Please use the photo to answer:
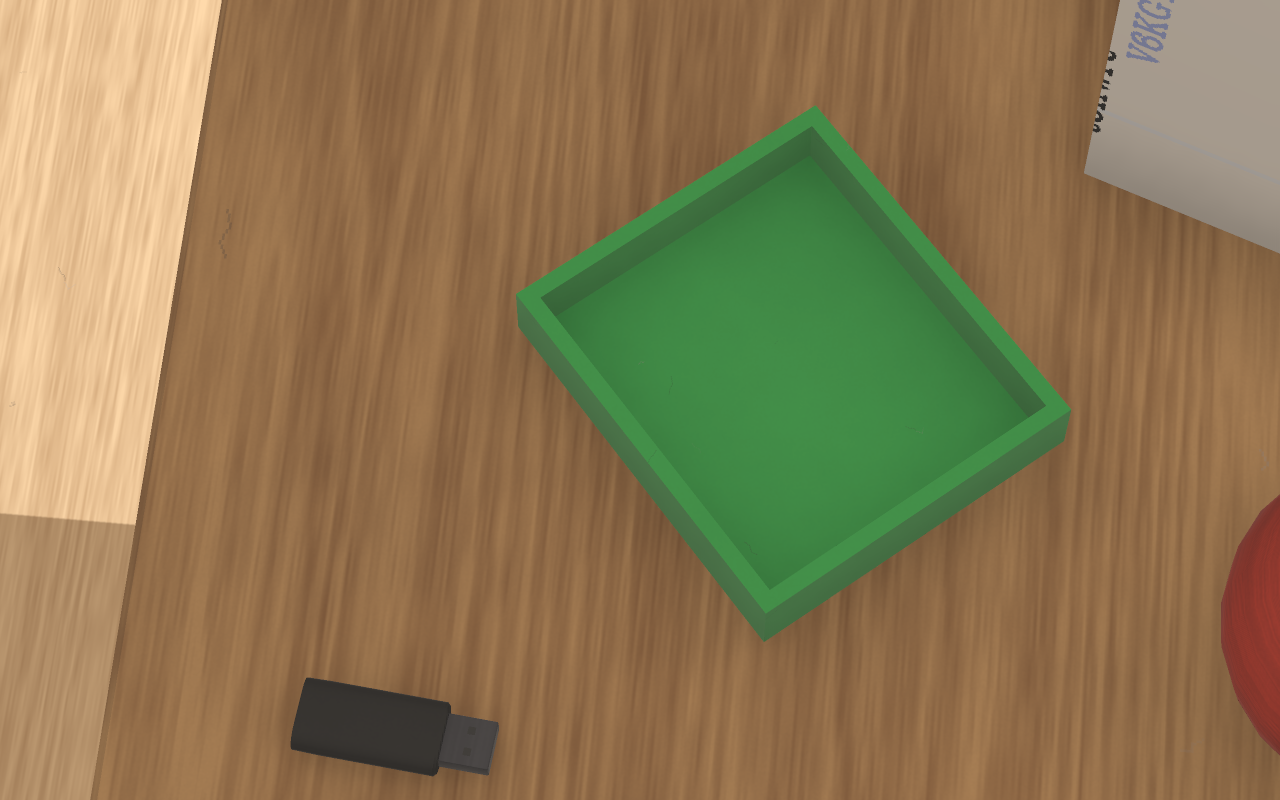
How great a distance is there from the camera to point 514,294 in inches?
37.13

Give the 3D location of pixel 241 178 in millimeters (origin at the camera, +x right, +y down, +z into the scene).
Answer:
(-100, -56, 957)

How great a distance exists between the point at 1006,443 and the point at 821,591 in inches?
2.23

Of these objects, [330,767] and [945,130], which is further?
[945,130]

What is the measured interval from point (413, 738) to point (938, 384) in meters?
0.156

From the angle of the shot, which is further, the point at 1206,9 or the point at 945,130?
the point at 945,130

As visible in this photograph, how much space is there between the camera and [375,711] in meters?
0.887

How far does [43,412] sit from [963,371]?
2.719ft

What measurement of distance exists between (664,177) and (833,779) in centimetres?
16.4

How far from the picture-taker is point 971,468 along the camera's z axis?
0.903 meters

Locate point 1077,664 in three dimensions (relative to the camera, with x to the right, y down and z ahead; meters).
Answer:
(0.103, 0.062, 0.901)

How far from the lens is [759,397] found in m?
0.927

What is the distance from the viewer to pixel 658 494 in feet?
2.991

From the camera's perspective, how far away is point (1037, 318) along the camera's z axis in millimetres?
940

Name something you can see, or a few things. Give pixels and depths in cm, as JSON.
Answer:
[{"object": "USB stick", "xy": [390, 730], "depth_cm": 88.5}]

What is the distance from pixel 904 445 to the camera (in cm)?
92.2

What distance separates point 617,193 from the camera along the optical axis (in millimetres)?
955
